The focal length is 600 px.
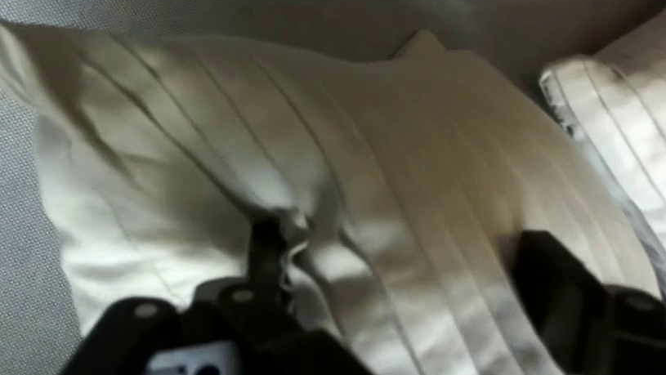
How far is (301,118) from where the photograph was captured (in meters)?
0.16

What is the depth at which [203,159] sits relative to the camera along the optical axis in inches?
6.02

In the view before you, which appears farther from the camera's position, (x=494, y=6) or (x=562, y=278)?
(x=494, y=6)

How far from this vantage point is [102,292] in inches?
6.28

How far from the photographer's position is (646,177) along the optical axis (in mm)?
281

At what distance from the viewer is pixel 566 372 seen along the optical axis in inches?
5.60

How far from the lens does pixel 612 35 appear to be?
0.38m

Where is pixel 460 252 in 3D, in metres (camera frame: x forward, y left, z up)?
(0.161, -0.033, -0.017)

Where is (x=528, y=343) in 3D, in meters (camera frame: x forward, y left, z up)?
(0.157, -0.050, -0.040)

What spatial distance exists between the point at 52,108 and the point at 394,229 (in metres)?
0.09

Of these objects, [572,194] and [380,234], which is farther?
[572,194]

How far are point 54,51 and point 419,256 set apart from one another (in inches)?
4.33

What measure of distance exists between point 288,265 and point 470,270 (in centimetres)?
4.8

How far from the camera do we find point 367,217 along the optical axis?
15.4 centimetres

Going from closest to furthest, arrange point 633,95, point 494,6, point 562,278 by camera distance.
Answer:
point 562,278
point 633,95
point 494,6

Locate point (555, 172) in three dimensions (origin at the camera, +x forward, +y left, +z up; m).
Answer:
(0.199, -0.070, 0.005)

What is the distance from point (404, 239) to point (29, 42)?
0.363 feet

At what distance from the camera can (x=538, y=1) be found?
36.0 centimetres

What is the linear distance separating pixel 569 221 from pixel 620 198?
11.9cm

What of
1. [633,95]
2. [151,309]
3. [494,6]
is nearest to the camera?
[151,309]

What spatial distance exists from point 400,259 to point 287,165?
37 mm

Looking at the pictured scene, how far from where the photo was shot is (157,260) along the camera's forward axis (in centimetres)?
15.1

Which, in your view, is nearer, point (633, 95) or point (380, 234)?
point (380, 234)
